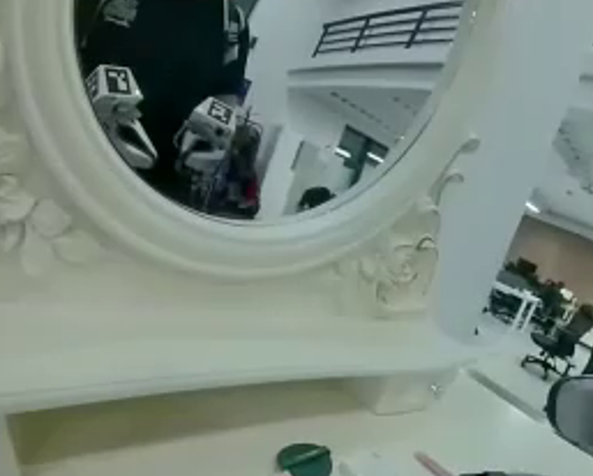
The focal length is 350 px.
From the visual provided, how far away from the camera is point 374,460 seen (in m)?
0.328

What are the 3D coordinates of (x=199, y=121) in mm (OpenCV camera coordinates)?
(-101, -116, 383)

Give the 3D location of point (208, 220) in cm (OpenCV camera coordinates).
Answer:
(-8.9, -1.8, 39.2)

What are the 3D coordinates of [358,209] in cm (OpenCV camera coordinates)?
(7.8, -3.8, 46.3)

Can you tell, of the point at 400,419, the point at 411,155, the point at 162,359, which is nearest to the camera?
the point at 162,359

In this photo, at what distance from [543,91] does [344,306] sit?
0.586 m

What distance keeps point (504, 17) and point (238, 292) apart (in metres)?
0.527

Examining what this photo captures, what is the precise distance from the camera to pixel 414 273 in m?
0.529

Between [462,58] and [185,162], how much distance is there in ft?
1.309

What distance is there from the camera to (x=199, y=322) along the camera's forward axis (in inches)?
15.63

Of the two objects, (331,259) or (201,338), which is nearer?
(201,338)

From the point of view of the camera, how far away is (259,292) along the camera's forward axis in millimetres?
431

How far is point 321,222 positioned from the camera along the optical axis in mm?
451

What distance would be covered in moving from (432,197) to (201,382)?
1.290 feet

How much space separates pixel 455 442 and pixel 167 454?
349mm

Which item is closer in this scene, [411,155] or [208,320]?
[208,320]

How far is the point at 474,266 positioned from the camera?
0.653 metres

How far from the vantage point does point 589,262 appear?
12.411 feet

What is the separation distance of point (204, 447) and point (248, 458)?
0.044 m

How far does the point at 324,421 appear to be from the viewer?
403mm

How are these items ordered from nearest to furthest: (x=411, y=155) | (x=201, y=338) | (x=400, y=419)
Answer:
1. (x=201, y=338)
2. (x=400, y=419)
3. (x=411, y=155)

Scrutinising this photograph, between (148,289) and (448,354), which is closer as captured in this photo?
(148,289)

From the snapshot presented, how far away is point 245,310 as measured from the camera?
428mm
